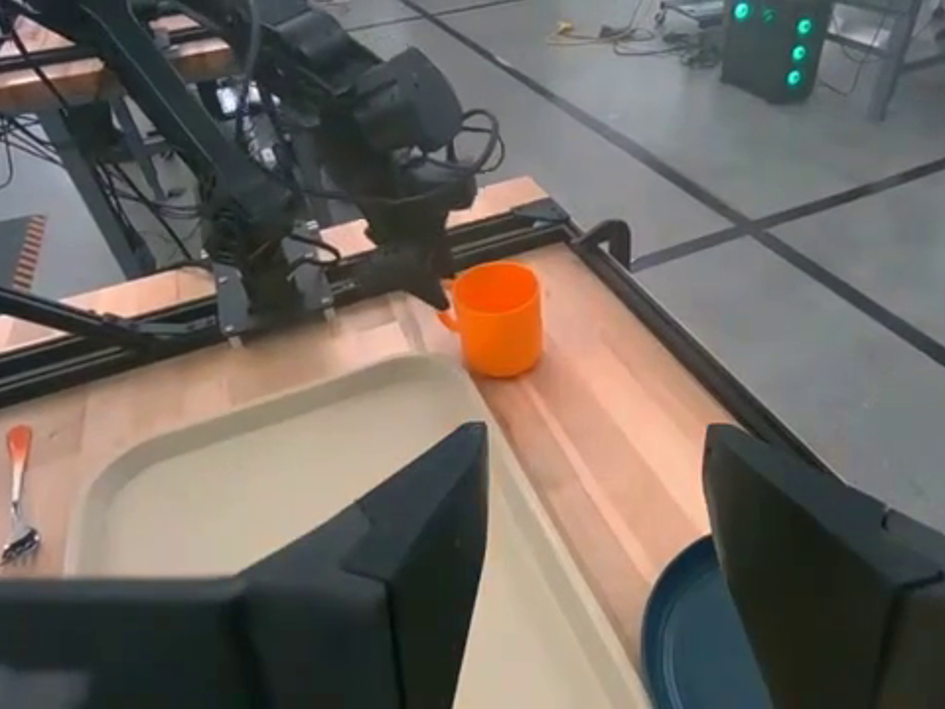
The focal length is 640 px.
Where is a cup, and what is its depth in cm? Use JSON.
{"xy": [496, 320], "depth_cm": 60.7}
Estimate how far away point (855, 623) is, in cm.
6.3
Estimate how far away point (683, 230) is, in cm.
257.6
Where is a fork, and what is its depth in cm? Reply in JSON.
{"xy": [22, 544], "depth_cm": 52.8}
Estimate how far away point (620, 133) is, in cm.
329.5
